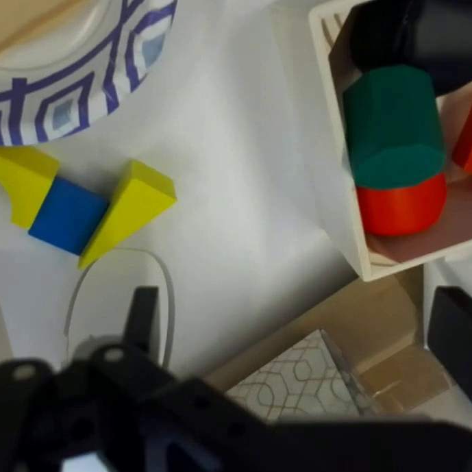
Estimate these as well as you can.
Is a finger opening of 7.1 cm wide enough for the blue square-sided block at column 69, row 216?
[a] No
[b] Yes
[b]
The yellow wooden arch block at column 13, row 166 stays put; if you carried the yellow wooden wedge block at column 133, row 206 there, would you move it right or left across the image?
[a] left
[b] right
[a]
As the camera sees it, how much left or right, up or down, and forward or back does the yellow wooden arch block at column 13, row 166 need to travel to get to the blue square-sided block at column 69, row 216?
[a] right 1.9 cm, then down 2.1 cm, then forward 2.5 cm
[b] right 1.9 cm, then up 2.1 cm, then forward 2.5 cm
[a]
